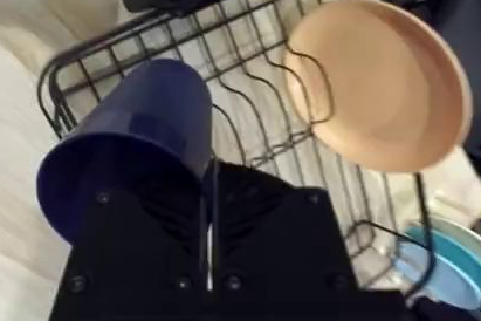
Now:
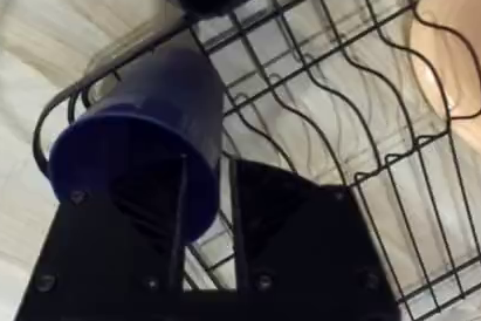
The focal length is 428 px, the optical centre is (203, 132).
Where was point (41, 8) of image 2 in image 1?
[25, 8]
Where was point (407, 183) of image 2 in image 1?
[287, 174]
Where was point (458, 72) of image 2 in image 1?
[316, 87]
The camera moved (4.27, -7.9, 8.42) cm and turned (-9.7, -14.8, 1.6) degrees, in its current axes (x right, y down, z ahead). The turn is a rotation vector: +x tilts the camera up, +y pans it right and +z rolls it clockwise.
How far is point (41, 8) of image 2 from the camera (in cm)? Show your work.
Same point in image 1: (25, 8)
Lens distortion: small
Corrected for the turn = (25, 8) rotated by (9.7, 14.8, -1.6) degrees = (133, -60)
Parallax in x = 133 − 41 = 92 px
Pixels from centre = 133 − 203 = -70 px
Depth = (focal length × move right − pixels from centre × move ahead) ÷ parallax = (428 × 4.27 − (-70) × 8.42) ÷ 92 = (1827.56 − (-589.4)) ÷ 92 = 2416.96 ÷ 92 = 26.3 cm
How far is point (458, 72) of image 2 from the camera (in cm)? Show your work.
Same point in image 1: (316, 87)
Lens distortion: small
Corrected for the turn = (316, 87) rotated by (9.7, 14.8, -1.6) degrees = (451, -4)
Parallax in y = -4 − 72 = -76 px
Pixels from centre = -4 − 132 = -136 px
Depth = (focal length × move down − pixels from centre × move ahead) ÷ parallax = (428 × (-7.9) − (-136) × 8.42) ÷ (-76) = (-3381.2 − (-1145.12)) ÷ (-76) = -2236.08 ÷ (-76) = 29.4 cm
